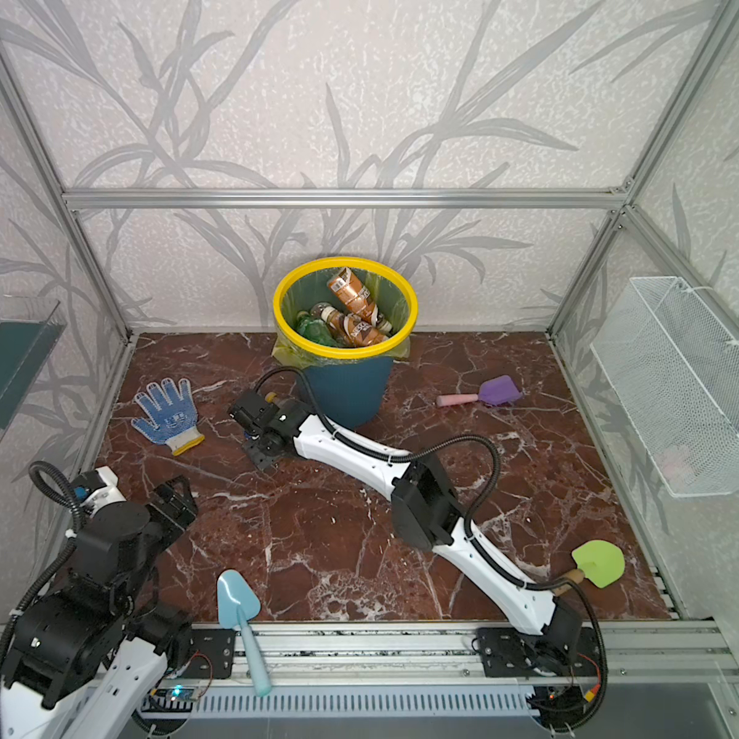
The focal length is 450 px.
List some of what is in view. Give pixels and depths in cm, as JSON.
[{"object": "blue dotted work glove", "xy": [174, 423], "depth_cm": 104.5}, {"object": "purple pink toy scoop", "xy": [497, 391], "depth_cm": 110.2}]
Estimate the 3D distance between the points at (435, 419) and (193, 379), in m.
0.600
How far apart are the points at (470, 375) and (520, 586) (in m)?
0.588
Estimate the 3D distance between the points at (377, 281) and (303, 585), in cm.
61.4
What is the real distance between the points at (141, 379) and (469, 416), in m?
0.810
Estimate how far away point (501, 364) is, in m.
1.177
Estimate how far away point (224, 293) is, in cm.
119.6
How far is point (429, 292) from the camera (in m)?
1.198
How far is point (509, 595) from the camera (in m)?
0.644
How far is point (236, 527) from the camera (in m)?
0.894
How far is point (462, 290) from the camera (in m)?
1.200
